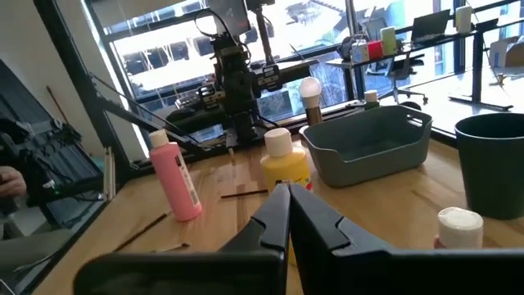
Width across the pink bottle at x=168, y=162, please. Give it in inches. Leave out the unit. 1.8
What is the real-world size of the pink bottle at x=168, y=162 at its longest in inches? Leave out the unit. 6.4
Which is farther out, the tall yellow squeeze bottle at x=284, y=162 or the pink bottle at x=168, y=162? pink bottle
